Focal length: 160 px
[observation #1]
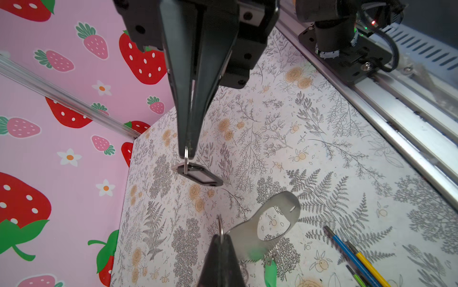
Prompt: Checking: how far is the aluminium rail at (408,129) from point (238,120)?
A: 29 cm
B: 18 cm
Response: A

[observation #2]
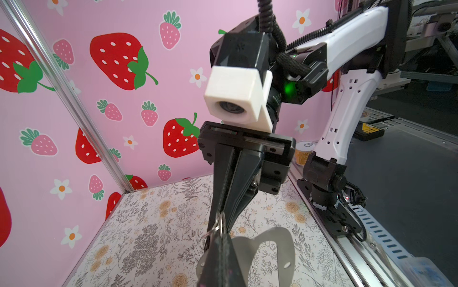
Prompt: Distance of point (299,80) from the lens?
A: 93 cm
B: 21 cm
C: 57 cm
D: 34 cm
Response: B

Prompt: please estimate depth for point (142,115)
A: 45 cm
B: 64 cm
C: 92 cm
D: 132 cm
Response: B

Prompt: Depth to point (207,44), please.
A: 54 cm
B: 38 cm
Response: A

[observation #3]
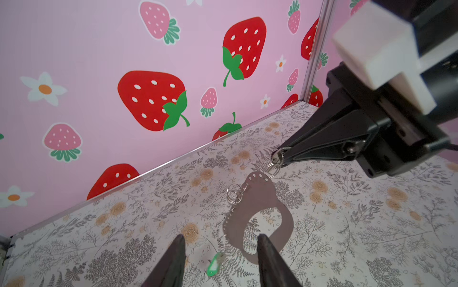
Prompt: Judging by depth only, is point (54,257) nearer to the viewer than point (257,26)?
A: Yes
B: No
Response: A

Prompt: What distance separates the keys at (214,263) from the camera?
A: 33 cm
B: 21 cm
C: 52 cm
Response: A

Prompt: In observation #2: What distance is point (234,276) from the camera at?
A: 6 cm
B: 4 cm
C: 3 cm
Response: A

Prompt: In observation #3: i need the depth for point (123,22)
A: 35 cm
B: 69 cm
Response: A

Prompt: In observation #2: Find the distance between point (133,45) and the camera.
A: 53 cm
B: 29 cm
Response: A

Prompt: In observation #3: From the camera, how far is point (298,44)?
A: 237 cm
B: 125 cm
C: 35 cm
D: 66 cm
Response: D

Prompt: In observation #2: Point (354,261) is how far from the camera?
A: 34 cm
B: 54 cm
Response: A

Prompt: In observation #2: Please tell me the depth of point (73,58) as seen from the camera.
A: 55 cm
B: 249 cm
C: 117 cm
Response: A

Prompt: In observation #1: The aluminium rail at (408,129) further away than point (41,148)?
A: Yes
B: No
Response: B

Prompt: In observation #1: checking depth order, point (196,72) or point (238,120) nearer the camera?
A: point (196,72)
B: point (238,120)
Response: A

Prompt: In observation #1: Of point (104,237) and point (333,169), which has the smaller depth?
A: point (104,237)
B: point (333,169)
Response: B

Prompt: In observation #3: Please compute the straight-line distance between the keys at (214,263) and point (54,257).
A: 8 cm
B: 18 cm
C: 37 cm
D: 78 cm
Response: C

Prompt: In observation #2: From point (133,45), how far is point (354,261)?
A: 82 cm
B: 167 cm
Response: A

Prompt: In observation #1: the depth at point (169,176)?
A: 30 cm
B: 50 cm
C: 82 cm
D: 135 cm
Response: B

